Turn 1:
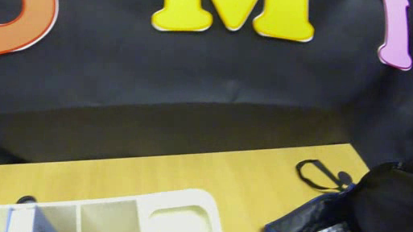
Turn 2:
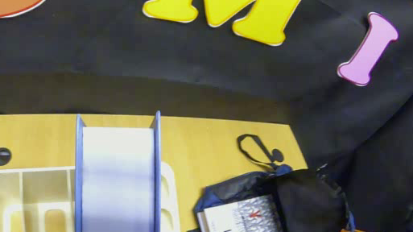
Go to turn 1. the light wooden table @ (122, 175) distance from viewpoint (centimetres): 54
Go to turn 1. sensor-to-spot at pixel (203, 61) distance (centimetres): 48
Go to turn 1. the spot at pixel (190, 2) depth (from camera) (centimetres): 40
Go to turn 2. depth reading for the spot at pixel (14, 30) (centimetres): 35
